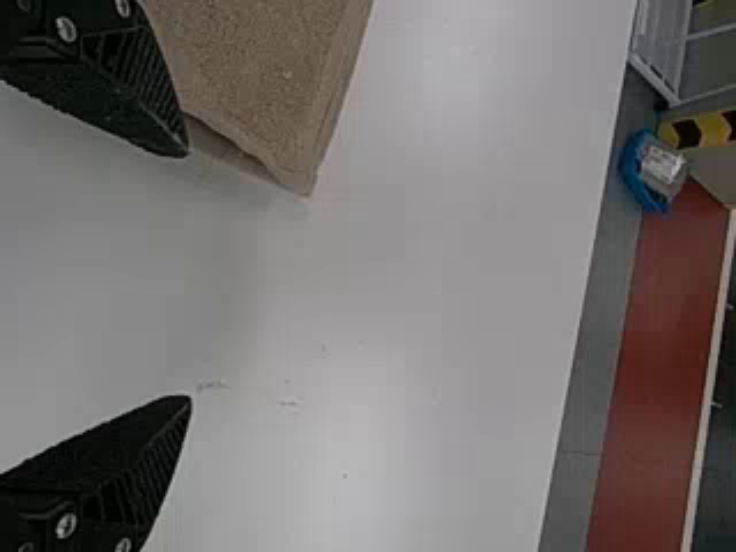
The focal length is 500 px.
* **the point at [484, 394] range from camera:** 0.391 m
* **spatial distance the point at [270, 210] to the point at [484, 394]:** 0.223 m
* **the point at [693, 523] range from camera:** 2.380 m
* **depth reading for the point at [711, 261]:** 2.441 m
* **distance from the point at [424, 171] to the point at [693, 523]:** 2.863 m
